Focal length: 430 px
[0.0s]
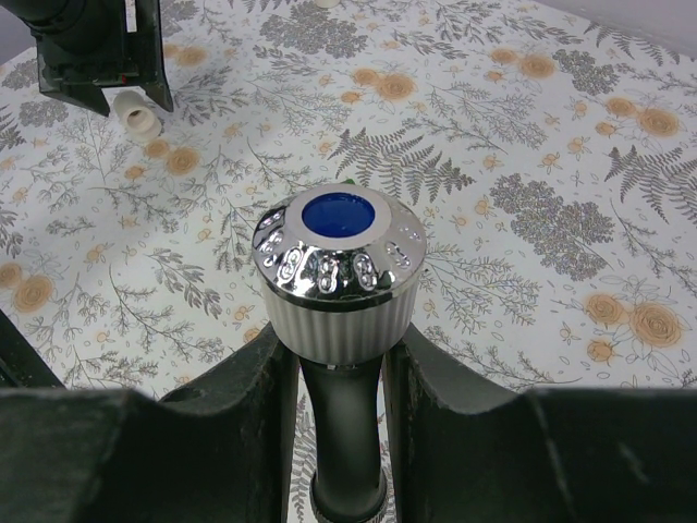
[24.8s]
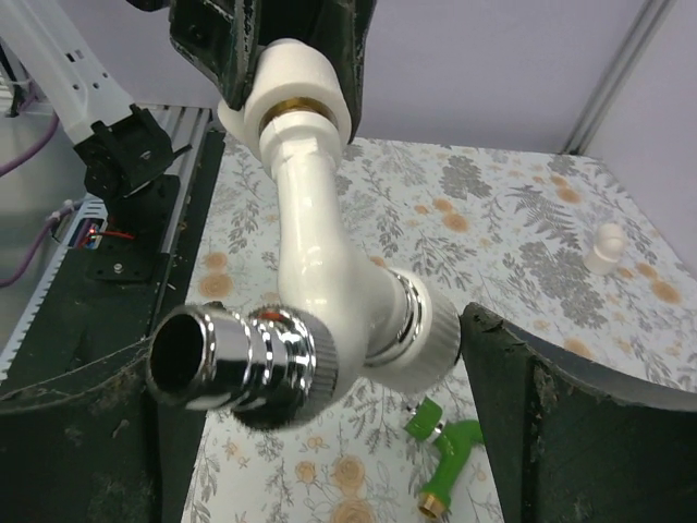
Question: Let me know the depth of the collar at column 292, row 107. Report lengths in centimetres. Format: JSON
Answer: {"value_cm": 13.7}

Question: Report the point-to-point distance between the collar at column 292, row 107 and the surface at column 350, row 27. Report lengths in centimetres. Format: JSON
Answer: {"value_cm": 6.0}

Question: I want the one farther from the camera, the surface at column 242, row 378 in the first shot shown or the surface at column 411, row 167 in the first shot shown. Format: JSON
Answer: {"value": "surface at column 411, row 167 in the first shot shown"}

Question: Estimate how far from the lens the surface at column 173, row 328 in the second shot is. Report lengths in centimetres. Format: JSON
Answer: {"value_cm": 7.4}

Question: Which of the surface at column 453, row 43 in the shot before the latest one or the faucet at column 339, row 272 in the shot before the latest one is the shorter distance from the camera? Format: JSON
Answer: {"value": "faucet at column 339, row 272 in the shot before the latest one"}

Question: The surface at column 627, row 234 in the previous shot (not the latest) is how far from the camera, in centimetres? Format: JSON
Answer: {"value_cm": 39.8}

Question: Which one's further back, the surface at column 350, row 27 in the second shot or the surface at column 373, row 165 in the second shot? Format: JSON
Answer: {"value": "surface at column 373, row 165 in the second shot"}

